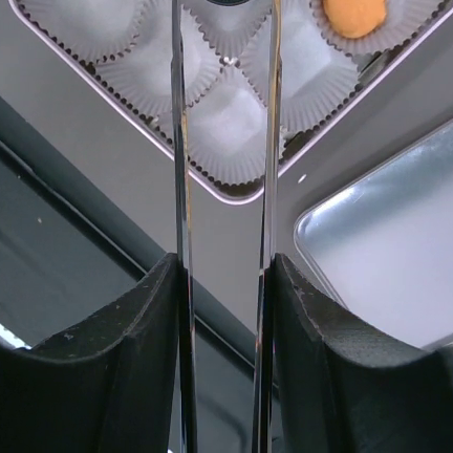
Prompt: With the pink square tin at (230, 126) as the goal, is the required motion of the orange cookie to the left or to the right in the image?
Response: left

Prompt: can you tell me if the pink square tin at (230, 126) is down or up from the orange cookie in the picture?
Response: down

